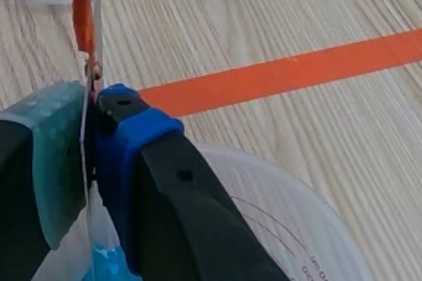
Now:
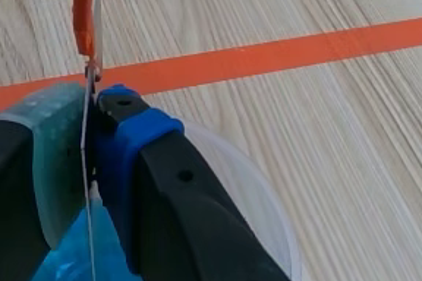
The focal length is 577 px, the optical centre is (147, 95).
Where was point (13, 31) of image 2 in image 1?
[53, 52]
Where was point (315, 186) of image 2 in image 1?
[383, 206]
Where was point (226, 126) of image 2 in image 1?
[282, 144]
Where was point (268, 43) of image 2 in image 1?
[323, 50]
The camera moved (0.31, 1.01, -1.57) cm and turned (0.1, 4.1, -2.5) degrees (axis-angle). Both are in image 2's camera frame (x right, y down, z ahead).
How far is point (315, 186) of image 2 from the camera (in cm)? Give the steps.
Match in image 1: (383, 206)
Lens distortion: small
Without the rotation = (383, 206) rotated by (-0.1, -4.1, 2.5) degrees = (331, 213)
Parallax in y = 213 - 186 = 27 px
Pixels from centre = 213 - 95 = 118 px
Depth = (focal length × move down - pixels from centre × move ahead) / parallax = (577 × 1.01 - 118 × (-1.57)) / 27 = (582.77 - (-185.26)) / 27 = 768.03 / 27 = 28.4 cm
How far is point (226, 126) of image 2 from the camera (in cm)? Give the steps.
Match in image 1: (282, 144)
Lens distortion: small
Without the rotation = (282, 144) rotated by (-0.1, -4.1, 2.5) degrees = (237, 149)
Parallax in y = 149 - 126 = 23 px
Pixels from centre = 149 - 95 = 54 px
Depth = (focal length × move down - pixels from centre × move ahead) / parallax = (577 × 1.01 - 54 × (-1.57)) / 23 = (582.77 - (-84.78)) / 23 = 667.55 / 23 = 29.0 cm
